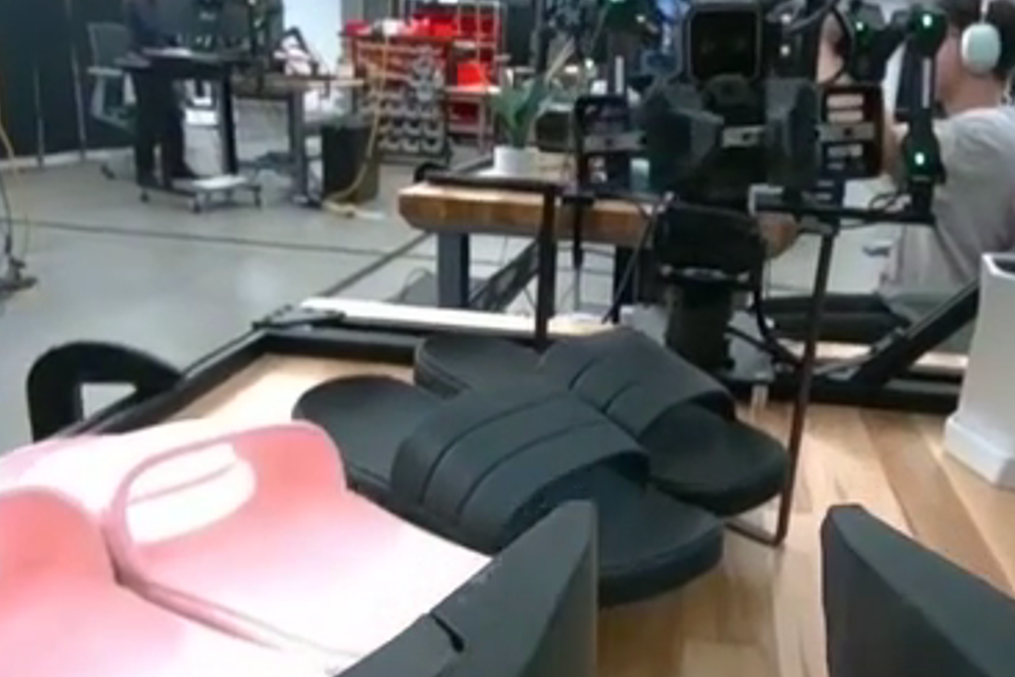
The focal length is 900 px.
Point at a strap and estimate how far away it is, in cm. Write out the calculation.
Location: (497, 459)
Edges: (413, 504), (597, 413)
Span in the image = sqrt((597 - 413)**2 + (504 - 413)**2) = 205 px
Real span ~ 9.0 cm
Depth = focal length * real span / span in the image = 900 * 9.0 / 205 = 39.5 cm
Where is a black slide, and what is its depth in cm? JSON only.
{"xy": [719, 464], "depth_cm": 44.0}
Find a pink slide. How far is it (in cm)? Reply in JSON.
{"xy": [242, 536], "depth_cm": 33.2}
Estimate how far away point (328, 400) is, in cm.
47.0
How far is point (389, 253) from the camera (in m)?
5.033
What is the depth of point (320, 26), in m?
5.452
